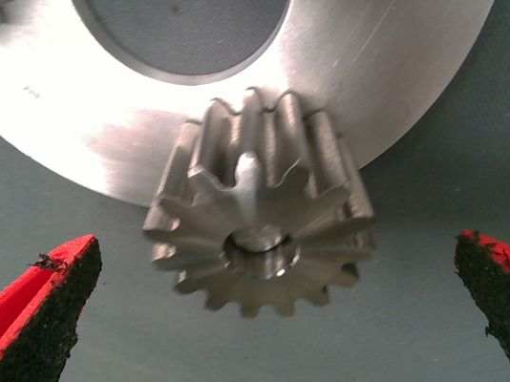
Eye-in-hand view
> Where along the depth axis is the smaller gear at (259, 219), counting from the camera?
That's 7.6 cm.
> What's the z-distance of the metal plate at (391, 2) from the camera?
Roughly 8.0 cm from the viewpoint.
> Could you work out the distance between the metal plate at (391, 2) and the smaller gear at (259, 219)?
I get 5.5 cm.
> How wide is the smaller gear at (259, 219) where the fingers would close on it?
roughly 4.7 cm
